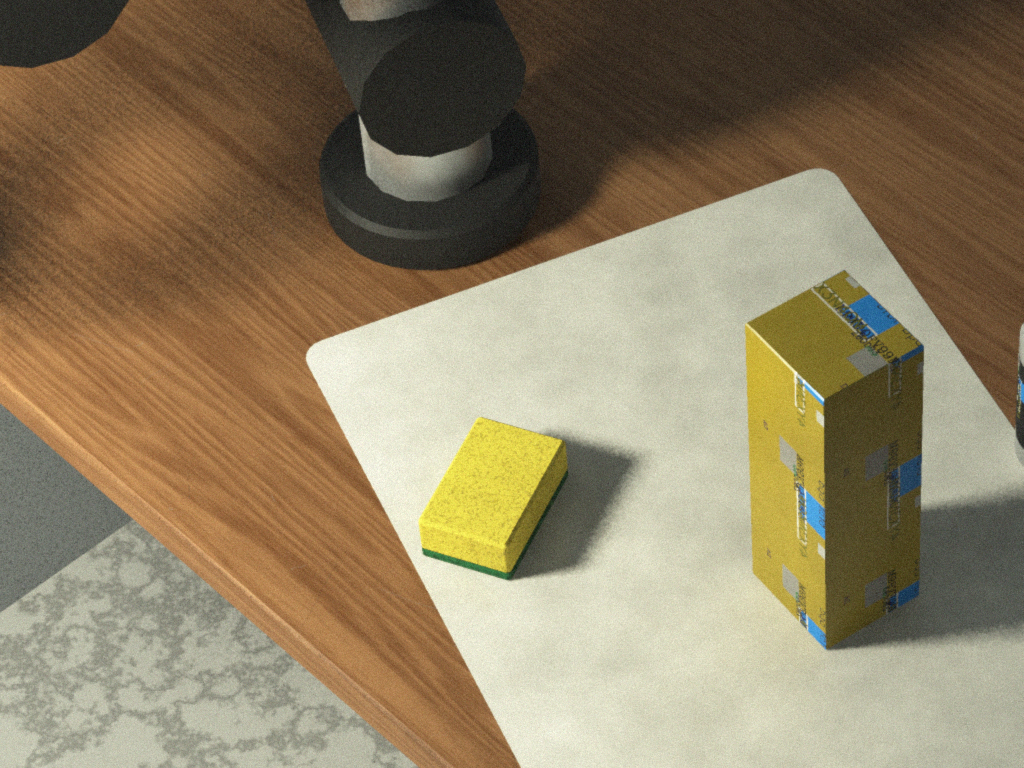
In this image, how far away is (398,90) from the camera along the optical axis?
2.221 metres

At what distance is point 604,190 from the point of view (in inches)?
93.23

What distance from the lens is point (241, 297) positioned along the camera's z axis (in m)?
2.327

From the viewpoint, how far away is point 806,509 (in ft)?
6.694

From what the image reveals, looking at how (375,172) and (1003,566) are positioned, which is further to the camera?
(375,172)

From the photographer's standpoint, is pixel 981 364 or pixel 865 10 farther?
pixel 865 10

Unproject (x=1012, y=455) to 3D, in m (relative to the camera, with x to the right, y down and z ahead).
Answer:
(0.293, 0.042, 2.198)

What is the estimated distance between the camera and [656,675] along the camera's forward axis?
210.7cm

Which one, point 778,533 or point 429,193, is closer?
point 778,533

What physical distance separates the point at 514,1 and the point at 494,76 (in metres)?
0.263

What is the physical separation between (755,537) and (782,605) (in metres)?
0.044

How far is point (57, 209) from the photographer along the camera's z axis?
7.841ft

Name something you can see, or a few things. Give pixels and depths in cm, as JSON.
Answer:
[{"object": "box", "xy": [835, 457], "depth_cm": 199.4}]

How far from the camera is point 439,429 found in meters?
2.242

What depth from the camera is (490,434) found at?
7.198 feet

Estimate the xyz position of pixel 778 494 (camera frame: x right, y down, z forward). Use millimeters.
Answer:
(147, 61, 2064)

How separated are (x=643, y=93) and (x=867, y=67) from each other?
0.146 meters

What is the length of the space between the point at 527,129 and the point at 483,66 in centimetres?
13.5
